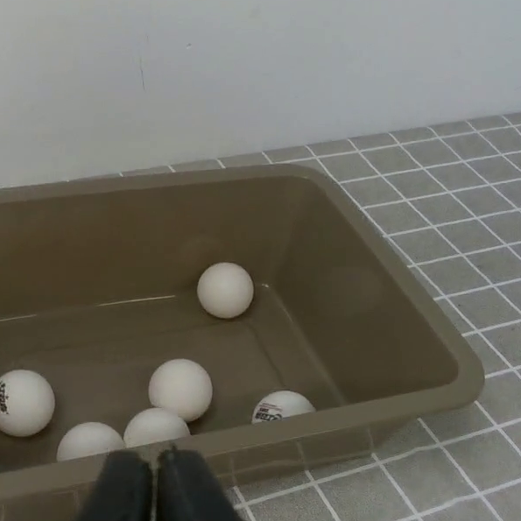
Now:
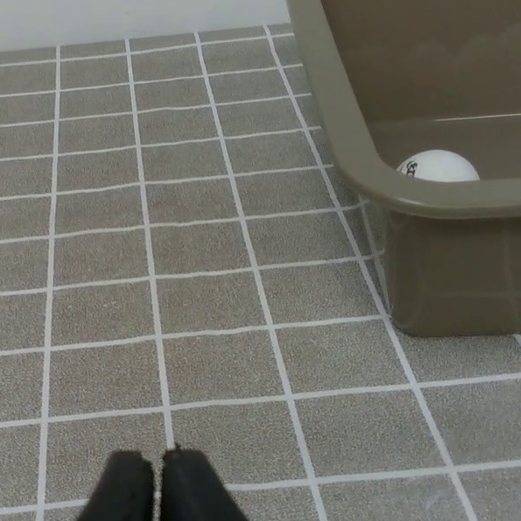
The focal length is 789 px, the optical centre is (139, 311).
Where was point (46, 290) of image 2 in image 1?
out of view
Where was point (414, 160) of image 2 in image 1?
[3, 380]
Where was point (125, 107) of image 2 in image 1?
out of view
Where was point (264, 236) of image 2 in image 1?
out of view
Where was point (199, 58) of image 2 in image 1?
out of view
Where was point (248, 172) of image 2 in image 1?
out of view
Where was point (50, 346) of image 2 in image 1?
out of view
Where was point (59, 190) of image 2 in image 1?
out of view
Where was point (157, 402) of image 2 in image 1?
out of view
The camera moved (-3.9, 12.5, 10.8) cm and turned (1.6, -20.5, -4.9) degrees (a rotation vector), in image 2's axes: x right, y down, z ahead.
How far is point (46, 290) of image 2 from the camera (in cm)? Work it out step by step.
Match in image 1: out of view, so can't triangulate
Depth by eye ≈ 36.0 cm
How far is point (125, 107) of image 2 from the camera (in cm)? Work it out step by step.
Match in image 1: out of view, so can't triangulate
Depth by eye ≈ 48.2 cm
